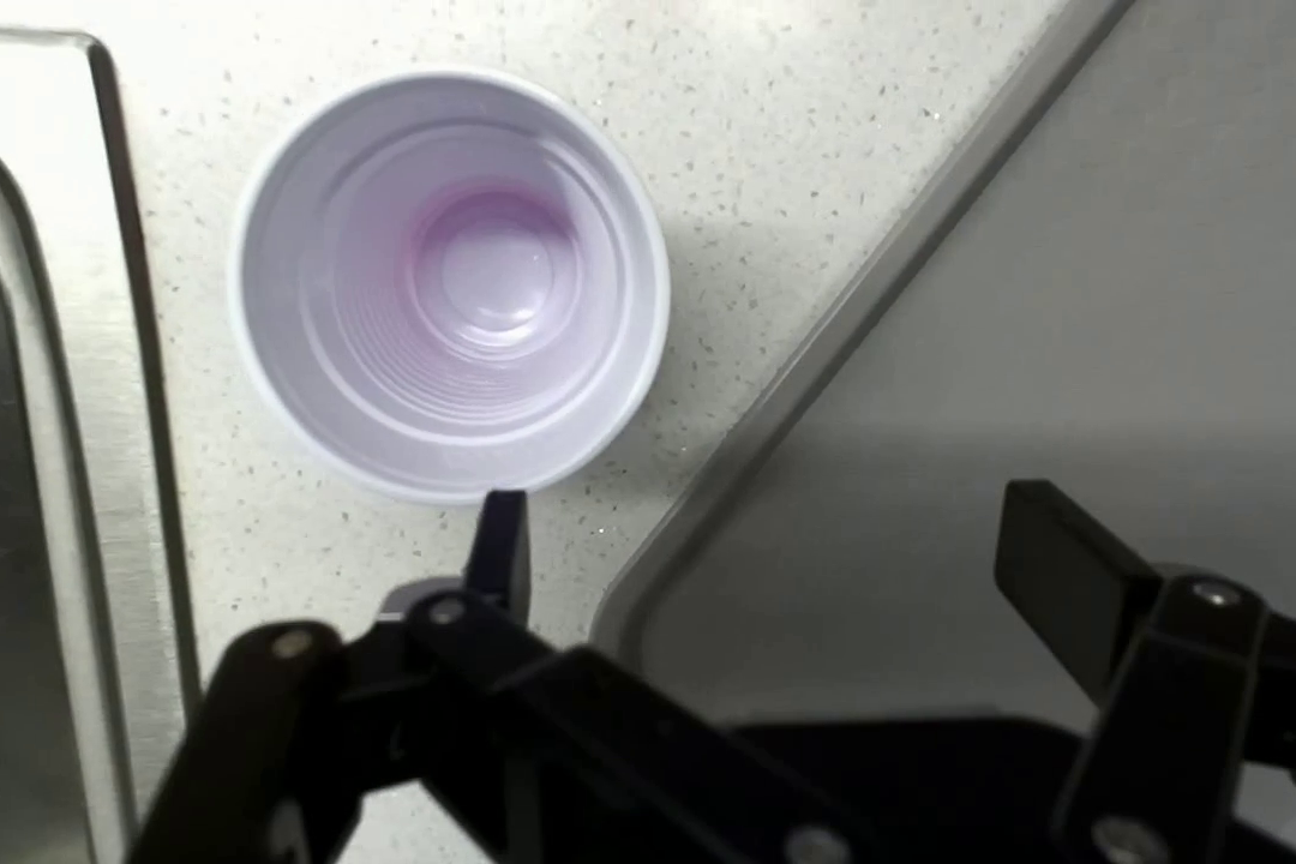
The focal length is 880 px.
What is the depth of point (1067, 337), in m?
0.31
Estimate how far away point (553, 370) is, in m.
0.26
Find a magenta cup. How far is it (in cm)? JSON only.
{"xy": [450, 280], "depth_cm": 29.9}
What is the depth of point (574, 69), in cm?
28.6
